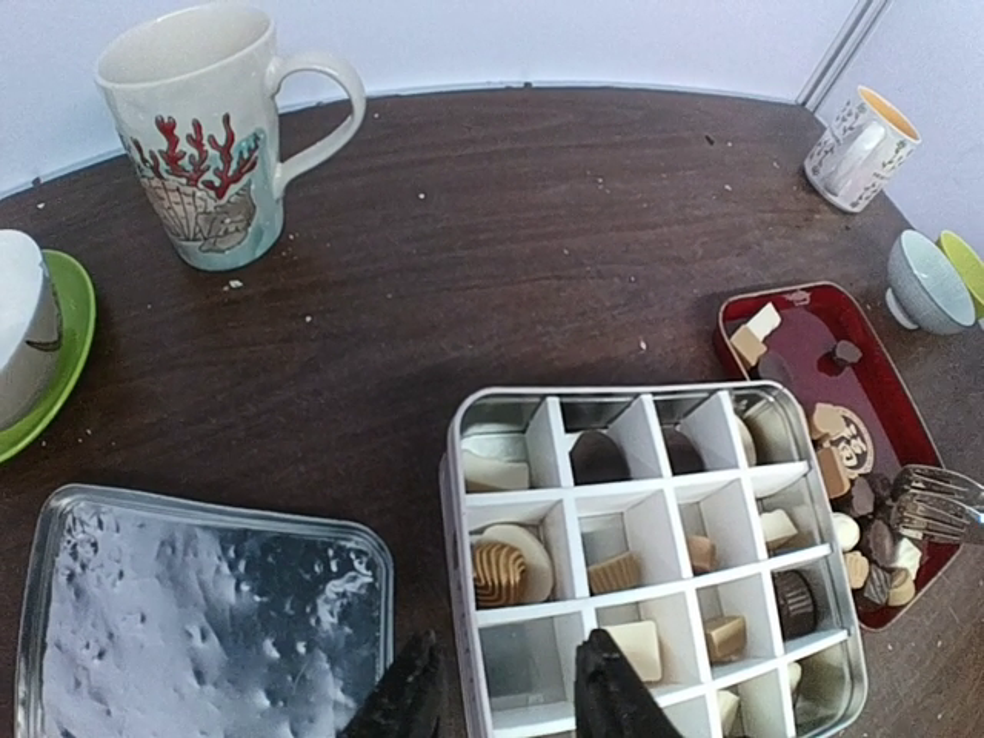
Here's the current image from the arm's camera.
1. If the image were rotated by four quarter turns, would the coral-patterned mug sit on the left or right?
left
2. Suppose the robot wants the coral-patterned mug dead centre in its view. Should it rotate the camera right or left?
left
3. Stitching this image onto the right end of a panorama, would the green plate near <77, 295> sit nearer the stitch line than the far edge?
yes
